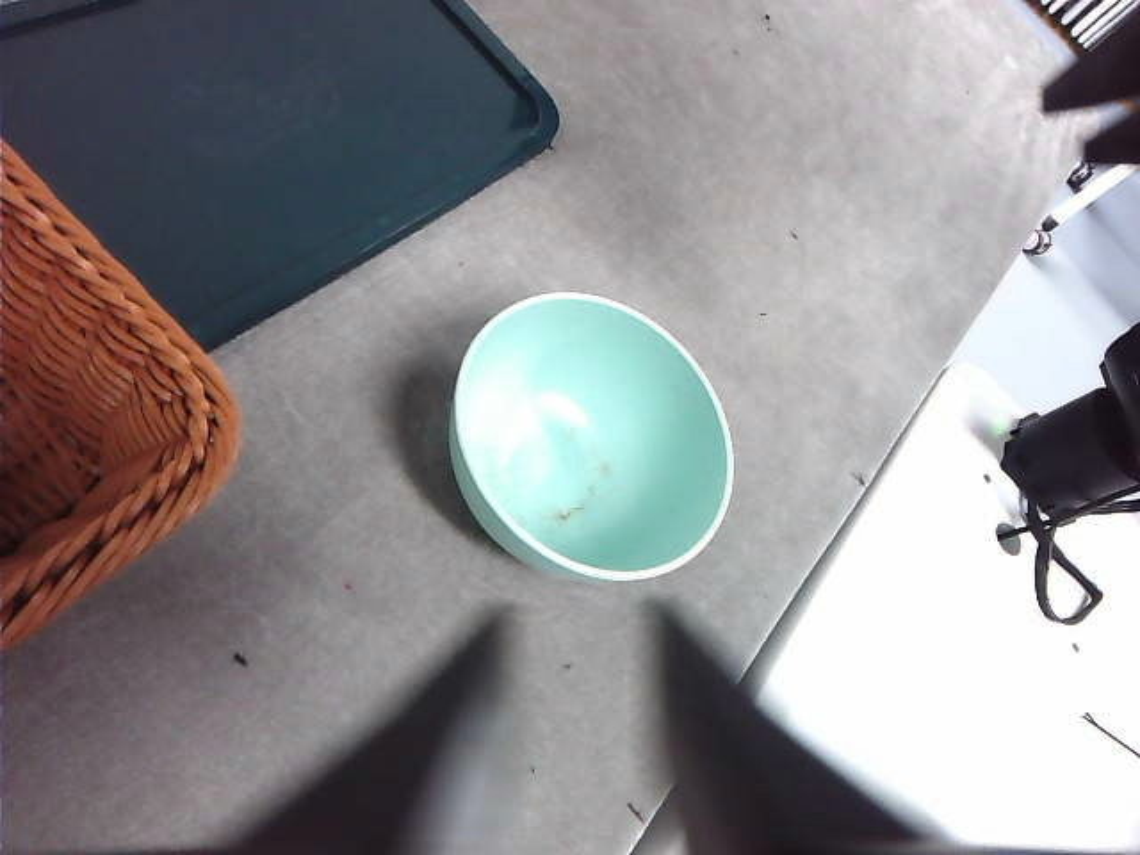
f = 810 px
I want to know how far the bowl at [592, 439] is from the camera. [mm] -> Roughly 373 mm.
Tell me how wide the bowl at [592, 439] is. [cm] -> My estimate is 11.8 cm.
